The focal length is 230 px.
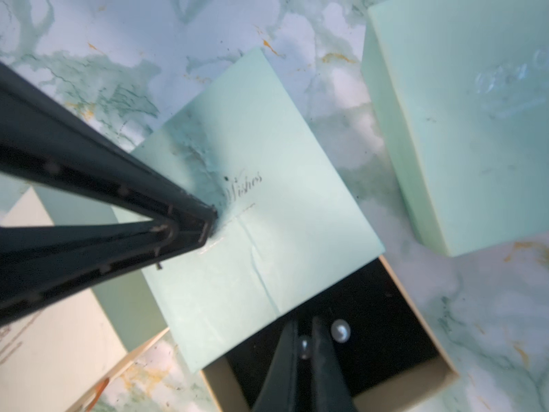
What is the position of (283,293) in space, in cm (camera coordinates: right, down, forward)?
(0.4, 3.1, 8.9)

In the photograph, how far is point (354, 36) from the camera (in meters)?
0.118

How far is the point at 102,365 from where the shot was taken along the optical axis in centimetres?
11.2

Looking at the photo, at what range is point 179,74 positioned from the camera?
5.67 inches

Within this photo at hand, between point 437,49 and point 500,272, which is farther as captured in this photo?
point 500,272

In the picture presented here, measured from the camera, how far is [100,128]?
0.158 metres

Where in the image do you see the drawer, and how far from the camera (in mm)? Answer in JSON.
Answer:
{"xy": [417, 385], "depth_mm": 79}

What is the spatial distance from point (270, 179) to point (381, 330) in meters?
0.072

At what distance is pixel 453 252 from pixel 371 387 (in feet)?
0.198

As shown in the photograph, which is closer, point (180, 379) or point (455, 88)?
point (455, 88)

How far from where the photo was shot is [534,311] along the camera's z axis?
9.3 cm

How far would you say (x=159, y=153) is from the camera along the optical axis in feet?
0.342

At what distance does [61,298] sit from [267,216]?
0.211 feet

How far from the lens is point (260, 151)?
9.2 cm

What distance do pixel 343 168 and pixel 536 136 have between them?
70mm

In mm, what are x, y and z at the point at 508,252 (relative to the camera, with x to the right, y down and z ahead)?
(108, 20, 97)

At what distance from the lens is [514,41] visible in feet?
0.230

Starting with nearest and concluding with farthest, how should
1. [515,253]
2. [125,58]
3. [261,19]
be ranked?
[515,253] < [261,19] < [125,58]

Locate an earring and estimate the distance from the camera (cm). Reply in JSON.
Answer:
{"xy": [304, 347], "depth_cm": 7.9}
